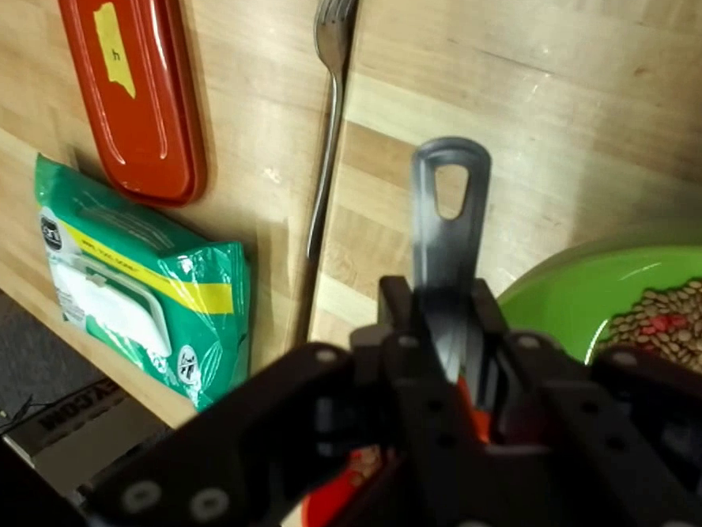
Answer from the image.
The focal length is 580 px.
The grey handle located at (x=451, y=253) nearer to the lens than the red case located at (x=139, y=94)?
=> yes
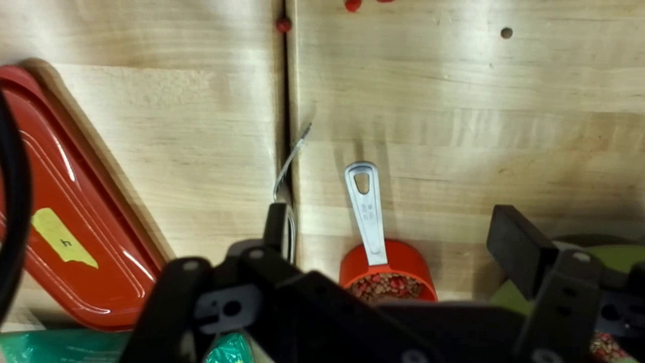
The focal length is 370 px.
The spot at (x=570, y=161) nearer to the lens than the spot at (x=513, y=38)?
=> no
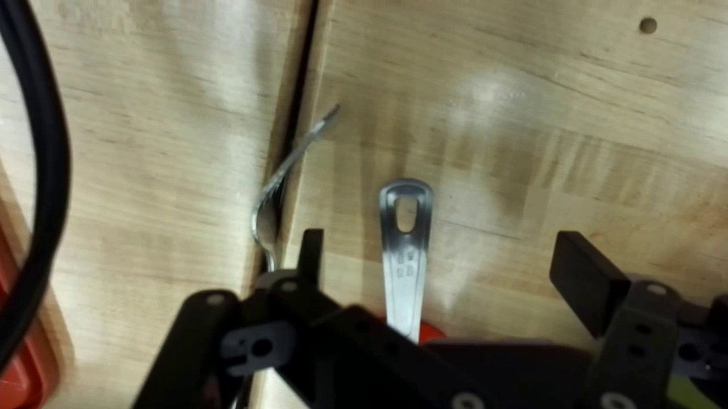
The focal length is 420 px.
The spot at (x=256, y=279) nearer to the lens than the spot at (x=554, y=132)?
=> no
